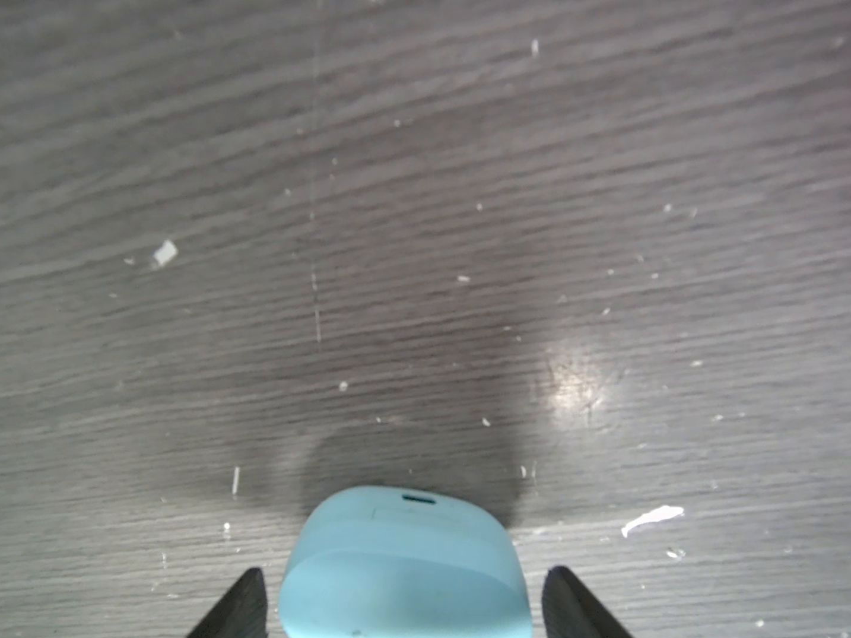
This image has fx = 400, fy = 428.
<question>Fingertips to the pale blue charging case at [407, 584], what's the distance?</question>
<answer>approx. 1.0 centimeters</answer>
